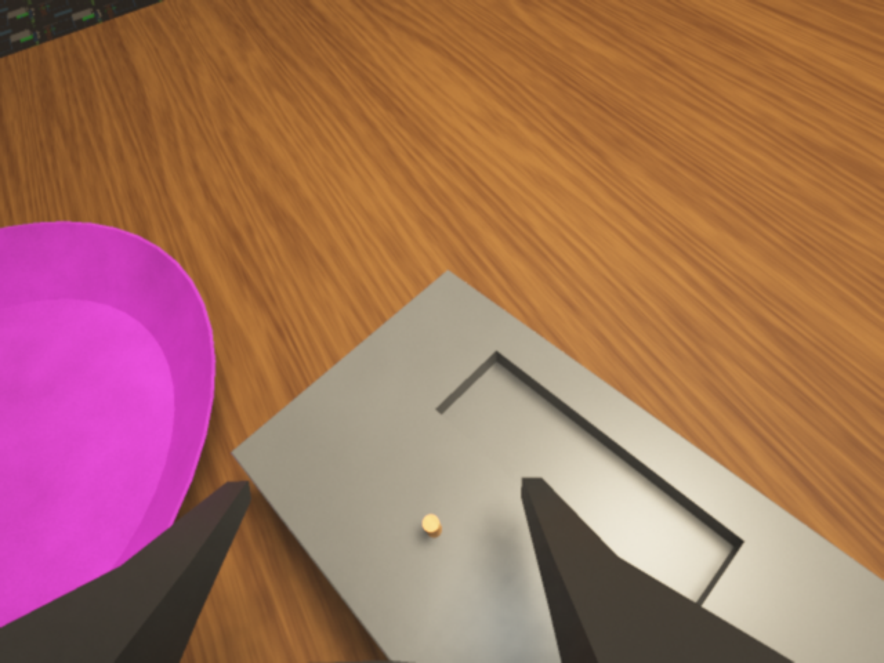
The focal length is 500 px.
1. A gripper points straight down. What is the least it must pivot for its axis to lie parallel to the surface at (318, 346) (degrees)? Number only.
90
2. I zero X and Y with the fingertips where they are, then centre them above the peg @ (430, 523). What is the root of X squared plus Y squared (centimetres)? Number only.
1.0
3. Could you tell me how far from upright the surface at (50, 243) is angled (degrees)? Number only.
48
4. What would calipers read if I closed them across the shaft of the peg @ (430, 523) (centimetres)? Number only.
0.5
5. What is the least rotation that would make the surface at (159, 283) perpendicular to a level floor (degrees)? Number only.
49
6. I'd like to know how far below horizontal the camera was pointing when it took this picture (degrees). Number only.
57
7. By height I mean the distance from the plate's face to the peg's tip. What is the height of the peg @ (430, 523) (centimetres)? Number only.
0.9
